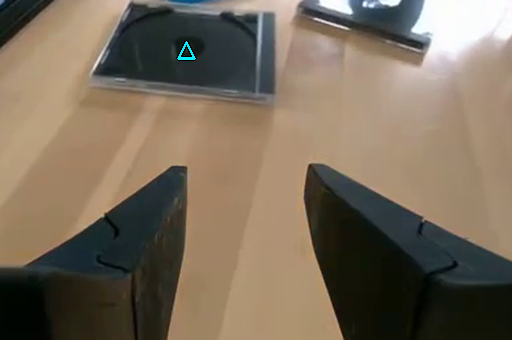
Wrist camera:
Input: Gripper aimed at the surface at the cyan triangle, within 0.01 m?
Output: no
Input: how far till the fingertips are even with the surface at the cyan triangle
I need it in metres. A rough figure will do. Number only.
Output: 0.27
